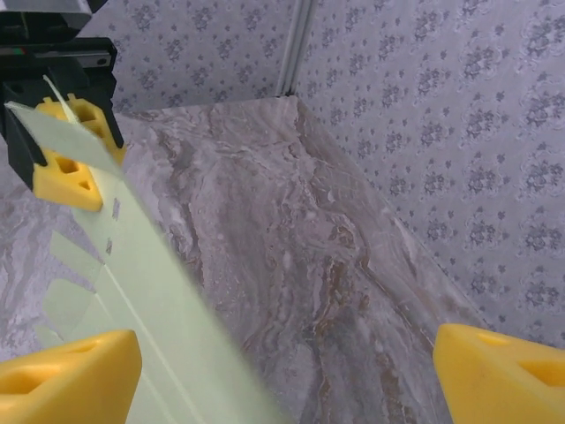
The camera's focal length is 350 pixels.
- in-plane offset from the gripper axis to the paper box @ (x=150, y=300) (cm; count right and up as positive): -8, -7
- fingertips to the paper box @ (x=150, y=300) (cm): 15
